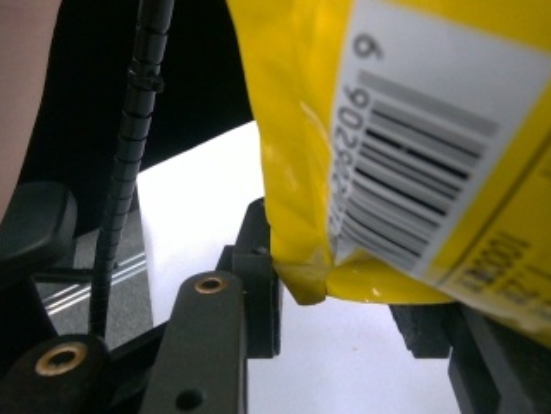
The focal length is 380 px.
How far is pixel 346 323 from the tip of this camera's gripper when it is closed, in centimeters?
12.0

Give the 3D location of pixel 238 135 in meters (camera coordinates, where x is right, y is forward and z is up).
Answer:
(-0.036, 0.378, 0.071)

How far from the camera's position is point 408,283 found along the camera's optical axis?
0.255 feet

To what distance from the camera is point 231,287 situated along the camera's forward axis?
75mm

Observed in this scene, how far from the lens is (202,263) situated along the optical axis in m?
0.279

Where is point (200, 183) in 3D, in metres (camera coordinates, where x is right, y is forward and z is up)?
(-0.067, 0.344, 0.021)

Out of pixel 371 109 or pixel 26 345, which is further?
pixel 26 345

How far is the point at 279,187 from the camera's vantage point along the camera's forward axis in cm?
8.6

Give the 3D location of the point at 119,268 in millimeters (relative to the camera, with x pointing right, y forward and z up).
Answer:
(-529, 1315, -209)

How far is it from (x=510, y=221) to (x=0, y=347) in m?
0.360

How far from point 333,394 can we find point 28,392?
0.534ft

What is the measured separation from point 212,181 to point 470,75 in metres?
0.304

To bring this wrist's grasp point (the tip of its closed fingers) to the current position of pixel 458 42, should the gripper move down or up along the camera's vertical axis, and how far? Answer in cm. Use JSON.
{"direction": "up", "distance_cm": 2.8}

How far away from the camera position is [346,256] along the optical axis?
0.270 ft

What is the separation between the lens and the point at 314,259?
0.086m

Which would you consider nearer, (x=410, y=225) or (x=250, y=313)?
(x=410, y=225)

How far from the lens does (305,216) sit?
0.281 feet

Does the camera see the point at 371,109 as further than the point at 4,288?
No

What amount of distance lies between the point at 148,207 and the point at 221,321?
11.73 inches

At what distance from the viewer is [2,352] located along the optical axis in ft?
0.989

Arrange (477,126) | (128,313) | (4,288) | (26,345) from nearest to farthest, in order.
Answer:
(477,126)
(4,288)
(26,345)
(128,313)

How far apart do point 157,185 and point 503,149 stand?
1.135 ft

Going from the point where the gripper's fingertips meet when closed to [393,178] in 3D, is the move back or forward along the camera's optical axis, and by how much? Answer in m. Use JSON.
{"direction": "back", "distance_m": 0.052}

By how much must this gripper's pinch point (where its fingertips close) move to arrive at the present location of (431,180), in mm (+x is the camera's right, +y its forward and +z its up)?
(7, -56, 11)

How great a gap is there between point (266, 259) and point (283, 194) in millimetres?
16

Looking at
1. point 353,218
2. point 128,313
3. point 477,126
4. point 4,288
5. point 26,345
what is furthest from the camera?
point 128,313

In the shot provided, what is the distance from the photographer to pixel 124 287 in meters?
1.251
